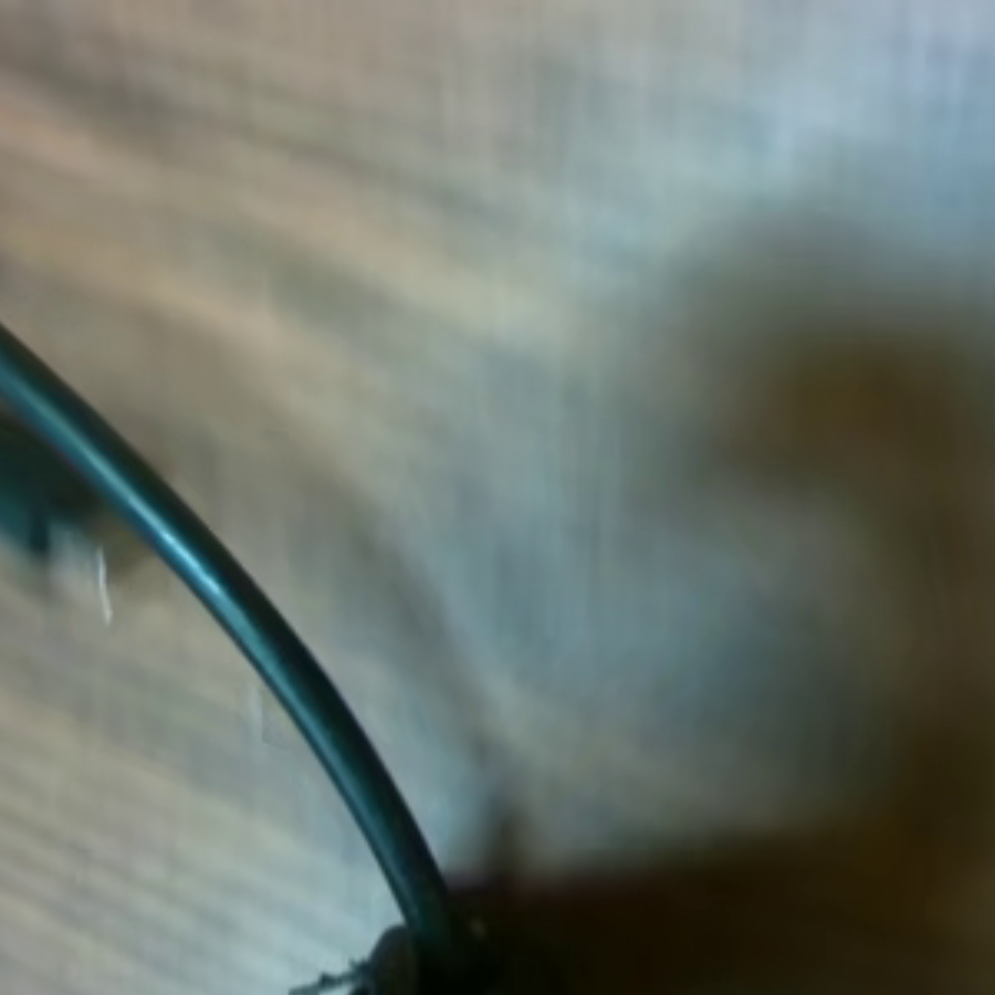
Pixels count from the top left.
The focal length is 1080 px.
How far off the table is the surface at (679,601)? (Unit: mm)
0 mm
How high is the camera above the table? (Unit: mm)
86 mm
